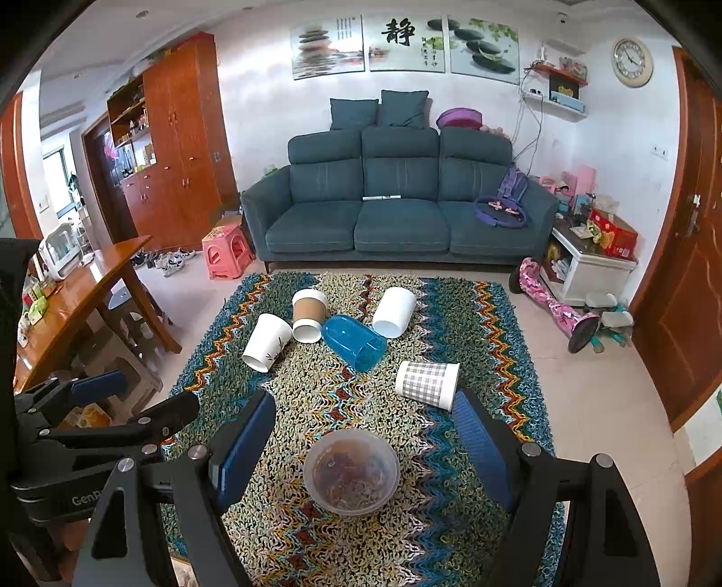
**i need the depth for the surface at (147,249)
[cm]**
242.7 centimeters

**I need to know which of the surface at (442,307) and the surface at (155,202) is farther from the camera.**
The surface at (155,202)

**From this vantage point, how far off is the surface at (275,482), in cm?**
31.2 centimeters

